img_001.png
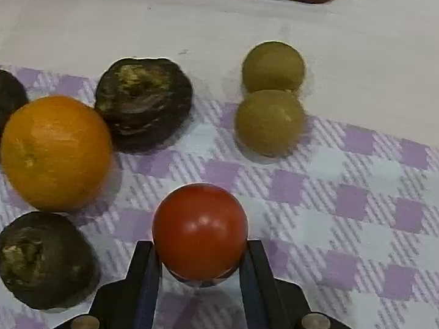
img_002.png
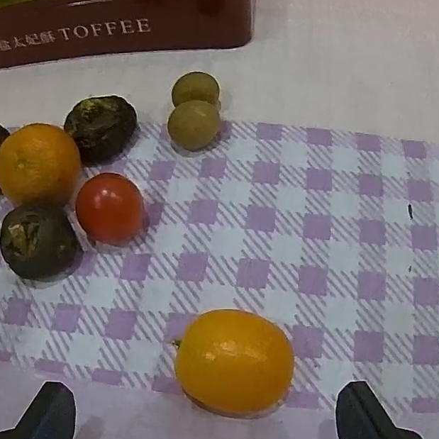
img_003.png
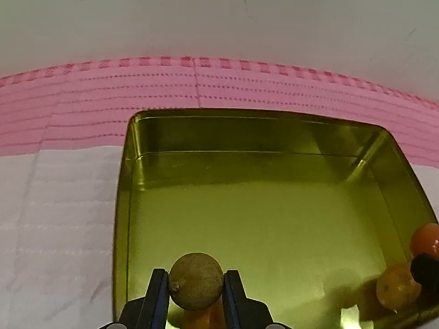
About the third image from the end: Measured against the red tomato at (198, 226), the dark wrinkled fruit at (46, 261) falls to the left in the image.
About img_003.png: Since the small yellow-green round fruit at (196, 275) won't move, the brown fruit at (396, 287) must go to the left in the image to meet it.
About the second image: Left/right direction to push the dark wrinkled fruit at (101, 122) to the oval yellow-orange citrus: right.
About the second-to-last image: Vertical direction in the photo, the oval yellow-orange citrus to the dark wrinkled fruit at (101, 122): up.
